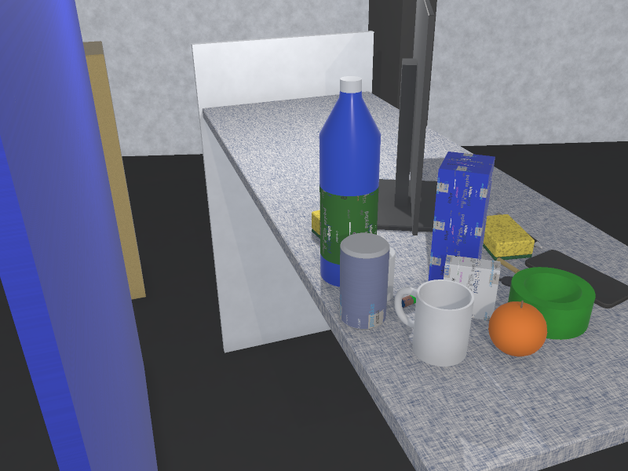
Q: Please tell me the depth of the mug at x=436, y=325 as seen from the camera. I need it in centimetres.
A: 72.8
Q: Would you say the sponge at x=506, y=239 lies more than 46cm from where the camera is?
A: yes
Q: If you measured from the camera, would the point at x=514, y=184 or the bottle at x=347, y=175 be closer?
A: bottle at x=347, y=175
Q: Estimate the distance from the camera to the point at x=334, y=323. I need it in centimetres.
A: 85.2
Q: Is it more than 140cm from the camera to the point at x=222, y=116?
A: yes
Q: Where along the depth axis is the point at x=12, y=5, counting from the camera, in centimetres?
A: 43.6
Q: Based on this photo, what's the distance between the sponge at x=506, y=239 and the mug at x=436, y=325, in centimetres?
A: 32.1
